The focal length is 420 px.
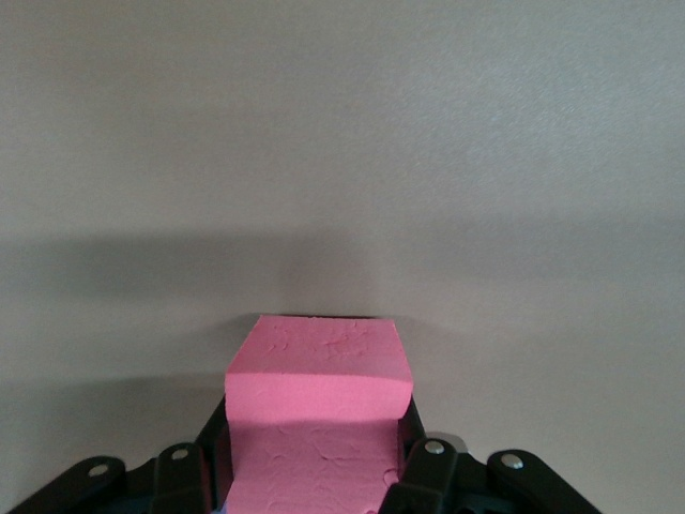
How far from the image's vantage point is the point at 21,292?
0.197 metres

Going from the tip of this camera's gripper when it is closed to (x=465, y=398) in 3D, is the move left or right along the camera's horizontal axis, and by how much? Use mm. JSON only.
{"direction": "right", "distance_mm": 70}

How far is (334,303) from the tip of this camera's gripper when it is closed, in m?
0.051

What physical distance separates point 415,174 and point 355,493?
0.128m

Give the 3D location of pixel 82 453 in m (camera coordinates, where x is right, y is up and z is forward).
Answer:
(-0.136, -0.101, 0.213)

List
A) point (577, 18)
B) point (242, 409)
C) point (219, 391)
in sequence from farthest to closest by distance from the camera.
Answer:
point (219, 391)
point (577, 18)
point (242, 409)

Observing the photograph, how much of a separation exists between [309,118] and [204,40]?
2.17 inches

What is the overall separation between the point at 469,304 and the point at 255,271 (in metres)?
0.102

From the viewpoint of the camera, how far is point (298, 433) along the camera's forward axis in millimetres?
129

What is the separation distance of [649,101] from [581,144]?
1.29 inches

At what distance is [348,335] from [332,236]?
4.9cm

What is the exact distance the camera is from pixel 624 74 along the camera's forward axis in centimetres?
17.7

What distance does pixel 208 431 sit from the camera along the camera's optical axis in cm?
12.7

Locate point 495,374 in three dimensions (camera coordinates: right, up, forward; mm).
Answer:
(73, -57, 202)

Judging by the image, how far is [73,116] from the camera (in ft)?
0.597

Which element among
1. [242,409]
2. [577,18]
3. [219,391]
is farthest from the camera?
[219,391]

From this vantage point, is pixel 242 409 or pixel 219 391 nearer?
pixel 242 409

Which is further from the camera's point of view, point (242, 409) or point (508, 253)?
point (508, 253)

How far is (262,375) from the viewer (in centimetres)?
12.8

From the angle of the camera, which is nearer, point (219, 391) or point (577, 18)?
point (577, 18)

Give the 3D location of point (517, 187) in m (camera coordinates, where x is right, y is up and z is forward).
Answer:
(0.078, 0.032, 0.186)

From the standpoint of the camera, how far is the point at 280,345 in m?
0.150

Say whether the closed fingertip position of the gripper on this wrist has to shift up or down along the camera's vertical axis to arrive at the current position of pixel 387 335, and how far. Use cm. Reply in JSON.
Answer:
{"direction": "up", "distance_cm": 2.9}

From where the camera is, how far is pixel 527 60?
17.6 centimetres

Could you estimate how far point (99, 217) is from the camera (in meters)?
0.190

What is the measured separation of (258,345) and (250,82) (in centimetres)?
11.2

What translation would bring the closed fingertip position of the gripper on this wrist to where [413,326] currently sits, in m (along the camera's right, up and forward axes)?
(0.043, 0.028, 0.034)
